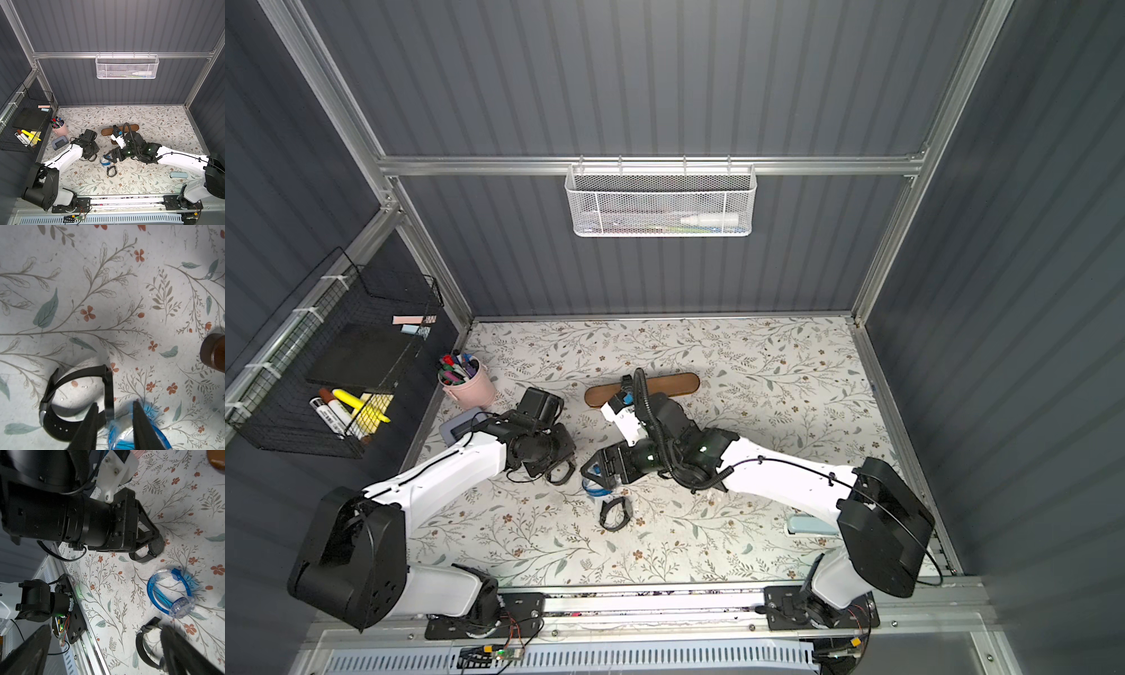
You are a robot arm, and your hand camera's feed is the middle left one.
- How far from the camera would you say the black watch at (77, 396) is?
- 0.133m
- Compare the depth of the point at (142, 338) and the point at (90, 424); which is closer to the camera?
- The point at (90, 424)
- Depth to the point at (127, 261), please.
- 0.124m
- The point at (184, 300) or the point at (11, 232): which one is nearer the camera?
- The point at (11, 232)
- How far would I have to move to get from the black watch at (77, 396) to the point at (90, 424) in a straight line?
- 0.067m
- Can you tell how far the point at (46, 416) is from the camera?
- 0.113m
- How far does the camera sit from the point at (102, 316)?
- 0.126m
- How long would a straight line from the point at (184, 300) to the point at (142, 338) be?
- 0.068m
